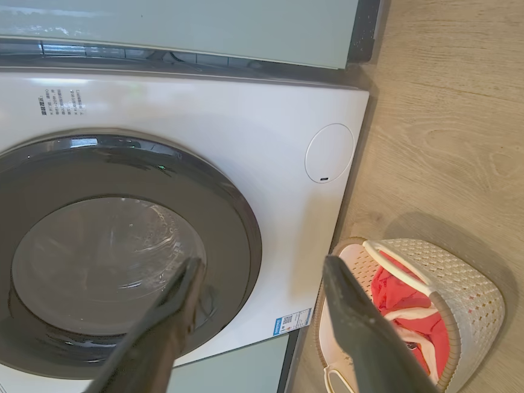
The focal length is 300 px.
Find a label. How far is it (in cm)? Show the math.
Pixel: (59, 101)
Opposite edges: (38, 101), (82, 101)
Size in the image = 82 − 38 = 44 px
Physical size ≈ 5.1 cm
Depth = focal length × physical size ÷ size in the image = 300 × 5.1 ÷ 44 = 34.8 cm
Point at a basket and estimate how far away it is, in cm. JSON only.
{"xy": [467, 299], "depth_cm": 34.9}
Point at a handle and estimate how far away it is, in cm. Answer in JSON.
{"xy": [330, 369], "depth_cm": 53.9}
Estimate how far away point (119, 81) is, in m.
0.386
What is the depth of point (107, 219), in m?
0.471
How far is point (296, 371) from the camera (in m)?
0.977
